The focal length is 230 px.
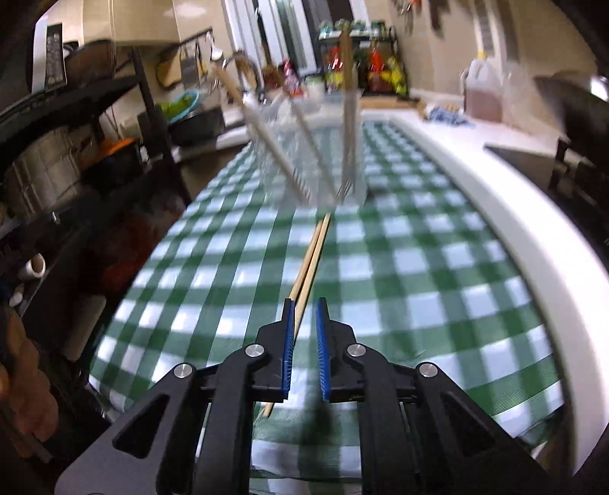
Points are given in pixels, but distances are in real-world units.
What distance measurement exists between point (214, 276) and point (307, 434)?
198mm

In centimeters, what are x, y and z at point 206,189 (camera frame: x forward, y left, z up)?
(48.6, 22.3, 13.5)

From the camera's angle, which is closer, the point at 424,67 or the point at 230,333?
the point at 230,333

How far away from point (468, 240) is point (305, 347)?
8.45 inches

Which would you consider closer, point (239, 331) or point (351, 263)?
point (239, 331)

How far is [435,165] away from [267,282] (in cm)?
38.3

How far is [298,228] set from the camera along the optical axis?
0.977 feet

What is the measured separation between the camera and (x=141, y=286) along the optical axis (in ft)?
0.88

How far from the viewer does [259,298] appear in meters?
0.22

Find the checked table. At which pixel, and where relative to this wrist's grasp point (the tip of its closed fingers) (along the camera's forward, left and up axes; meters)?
[418, 267], offset (0.084, -0.113, 0.019)

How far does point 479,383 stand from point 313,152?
0.30m

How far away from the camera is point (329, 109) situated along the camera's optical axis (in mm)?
236

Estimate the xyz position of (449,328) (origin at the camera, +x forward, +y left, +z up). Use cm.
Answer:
(15.7, -11.9, -6.5)

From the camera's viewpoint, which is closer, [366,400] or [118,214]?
[366,400]

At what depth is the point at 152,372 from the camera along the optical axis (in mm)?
167

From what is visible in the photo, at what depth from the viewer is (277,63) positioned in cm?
104.6

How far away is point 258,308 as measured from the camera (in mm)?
212

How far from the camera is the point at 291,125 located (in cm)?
25.7
